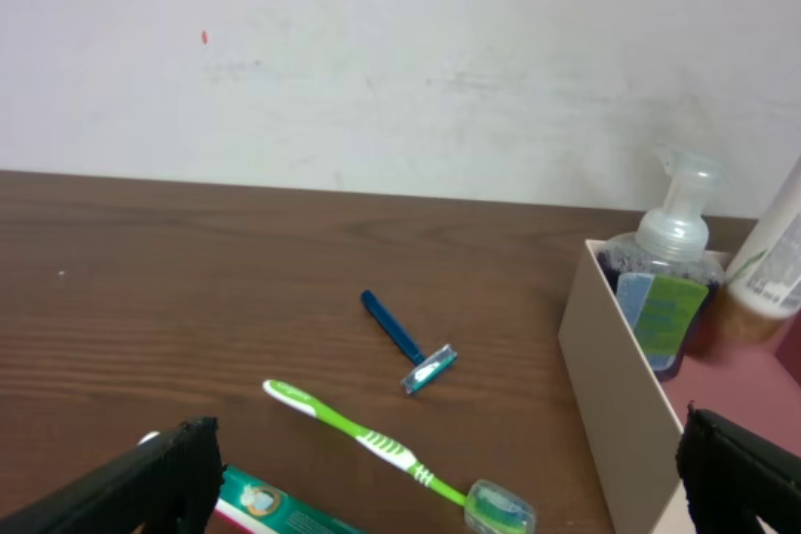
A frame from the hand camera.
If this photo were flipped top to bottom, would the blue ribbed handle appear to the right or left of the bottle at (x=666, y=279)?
Left.
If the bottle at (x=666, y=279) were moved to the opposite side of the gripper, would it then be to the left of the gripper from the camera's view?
Yes.
